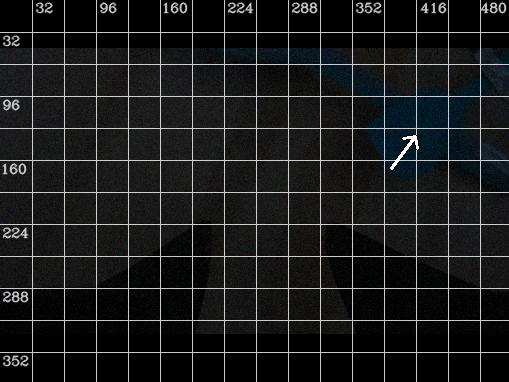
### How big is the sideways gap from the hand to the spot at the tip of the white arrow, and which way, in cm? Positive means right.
+7.8

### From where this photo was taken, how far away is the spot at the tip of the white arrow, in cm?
13.9

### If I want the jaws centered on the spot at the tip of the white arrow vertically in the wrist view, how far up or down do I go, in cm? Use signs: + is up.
+3.2

